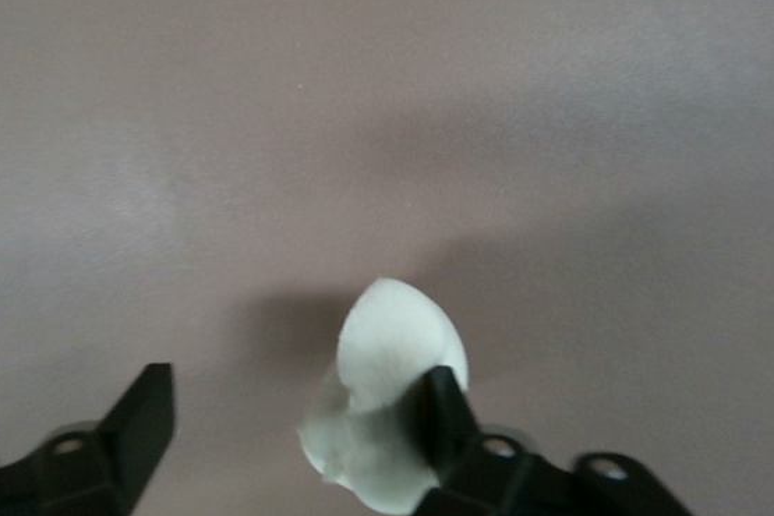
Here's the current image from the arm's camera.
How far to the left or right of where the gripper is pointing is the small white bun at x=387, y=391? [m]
That's 0.026 m right.

